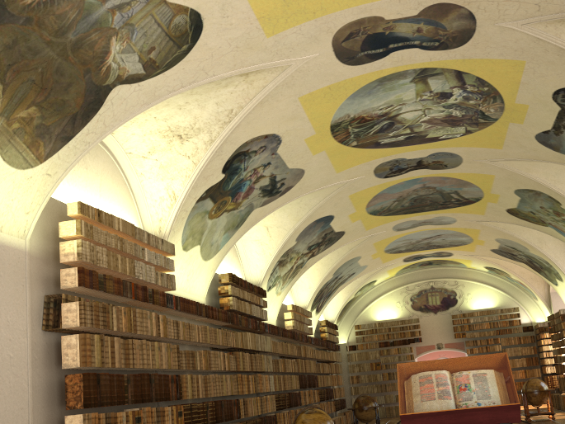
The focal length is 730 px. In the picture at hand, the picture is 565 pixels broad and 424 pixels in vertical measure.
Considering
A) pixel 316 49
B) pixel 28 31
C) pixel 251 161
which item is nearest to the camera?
pixel 28 31

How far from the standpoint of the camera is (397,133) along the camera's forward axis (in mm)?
17280

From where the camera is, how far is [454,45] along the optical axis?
12.9 metres

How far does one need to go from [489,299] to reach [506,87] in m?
25.0

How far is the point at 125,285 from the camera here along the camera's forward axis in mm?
11933

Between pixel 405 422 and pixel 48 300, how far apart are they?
5703 mm

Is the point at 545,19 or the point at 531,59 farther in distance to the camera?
the point at 531,59

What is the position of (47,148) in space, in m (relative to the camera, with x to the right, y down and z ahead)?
(-3.18, -0.85, 10.08)

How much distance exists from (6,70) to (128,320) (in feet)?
15.3

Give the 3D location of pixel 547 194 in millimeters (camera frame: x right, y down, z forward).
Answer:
(7613, -512, 20768)

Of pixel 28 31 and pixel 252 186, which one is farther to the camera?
pixel 252 186

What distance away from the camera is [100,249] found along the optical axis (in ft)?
36.8

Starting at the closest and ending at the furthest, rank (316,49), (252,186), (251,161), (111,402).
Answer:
1. (111,402)
2. (316,49)
3. (251,161)
4. (252,186)

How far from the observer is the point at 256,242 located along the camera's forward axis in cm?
2176

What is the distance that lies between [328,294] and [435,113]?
17.2 meters

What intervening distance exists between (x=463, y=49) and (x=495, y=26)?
1.01 metres

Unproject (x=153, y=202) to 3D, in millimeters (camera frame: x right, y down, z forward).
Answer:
(-2560, -184, 14620)

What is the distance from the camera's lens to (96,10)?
9029 mm

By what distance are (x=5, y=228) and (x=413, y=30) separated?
7.17m

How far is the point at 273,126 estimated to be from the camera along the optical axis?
14.7m

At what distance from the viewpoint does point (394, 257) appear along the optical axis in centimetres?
3366

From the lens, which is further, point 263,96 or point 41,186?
point 263,96

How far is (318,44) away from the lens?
12276mm
